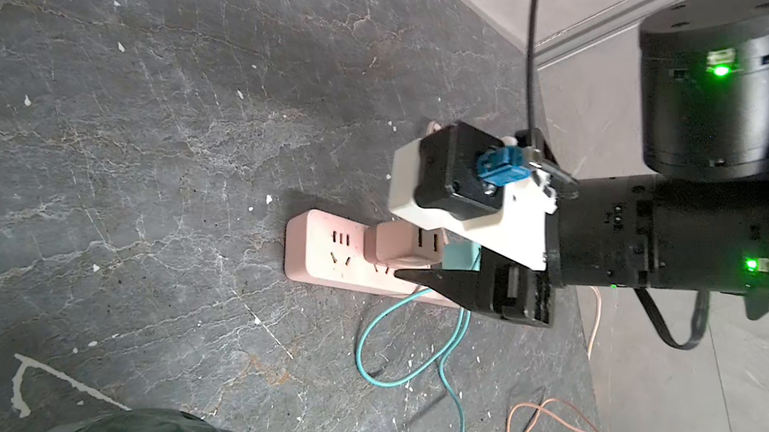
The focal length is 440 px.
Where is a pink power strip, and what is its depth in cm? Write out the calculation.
Position in the image: (325, 259)
Opposite edges: (347, 289), (357, 223)
Size in pixels = √((357 − 347)² + (289 − 223)²) = 67 px
Actual size ≈ 4.7 cm
Depth = focal length × actual size / size in pixels = 440 × 4.7 / 67 = 30.9 cm
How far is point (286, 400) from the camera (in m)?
0.286
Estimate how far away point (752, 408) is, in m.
0.670
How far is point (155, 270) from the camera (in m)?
0.238
